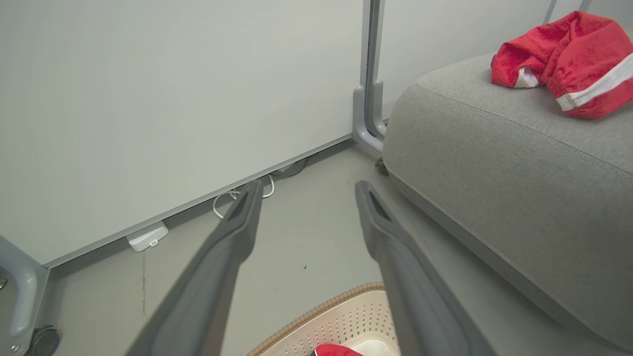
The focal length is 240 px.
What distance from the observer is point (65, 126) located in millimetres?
431

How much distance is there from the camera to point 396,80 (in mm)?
836

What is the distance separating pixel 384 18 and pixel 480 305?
2.459ft

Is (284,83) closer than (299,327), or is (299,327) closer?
(299,327)

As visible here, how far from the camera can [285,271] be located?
56.6 centimetres

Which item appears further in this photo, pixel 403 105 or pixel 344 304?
pixel 403 105

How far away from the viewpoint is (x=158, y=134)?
527 mm

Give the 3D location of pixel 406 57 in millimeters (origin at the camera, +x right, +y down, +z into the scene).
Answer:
(301, -382, 798)

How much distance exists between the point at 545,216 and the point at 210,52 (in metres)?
0.655

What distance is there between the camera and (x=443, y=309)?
0.052 meters

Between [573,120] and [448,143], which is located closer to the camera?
[573,120]

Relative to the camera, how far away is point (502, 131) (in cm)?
36.8

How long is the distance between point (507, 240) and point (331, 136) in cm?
54.6

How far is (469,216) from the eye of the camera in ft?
1.476

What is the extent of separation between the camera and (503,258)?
414 mm

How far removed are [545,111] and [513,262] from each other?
25.2 cm

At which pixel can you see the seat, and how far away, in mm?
(494, 163), 378 mm

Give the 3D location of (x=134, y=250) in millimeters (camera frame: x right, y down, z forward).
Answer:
(-488, 214, 631)
